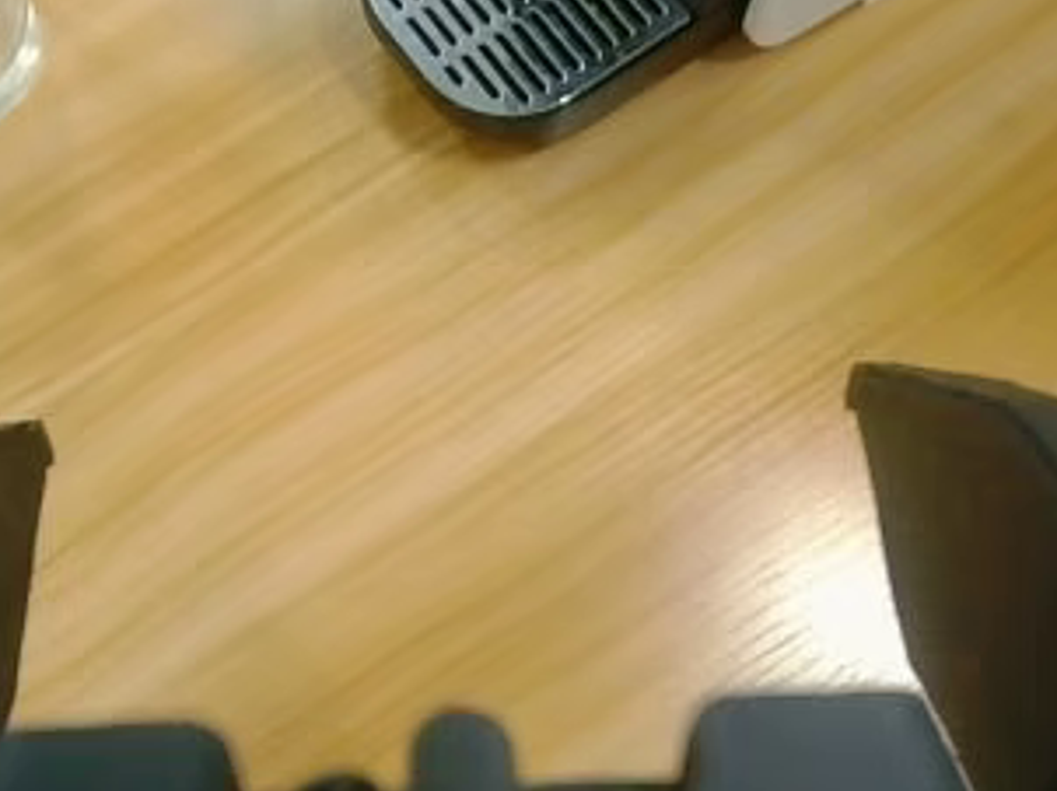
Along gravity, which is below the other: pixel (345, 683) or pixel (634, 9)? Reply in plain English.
Pixel (345, 683) is lower.
